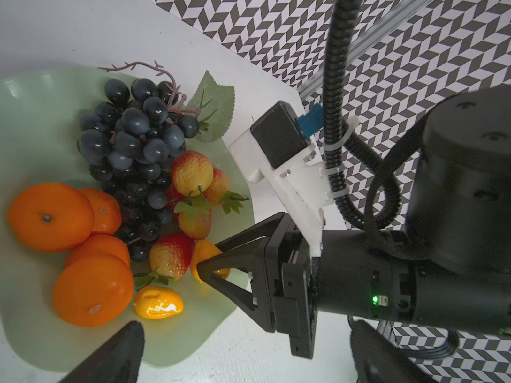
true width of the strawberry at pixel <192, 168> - 3.7 centimetres
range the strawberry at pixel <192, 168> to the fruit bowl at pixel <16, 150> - 11.5 centimetres
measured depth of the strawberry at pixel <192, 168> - 19.0 centimetres
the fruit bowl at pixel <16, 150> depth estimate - 13.5 centimetres
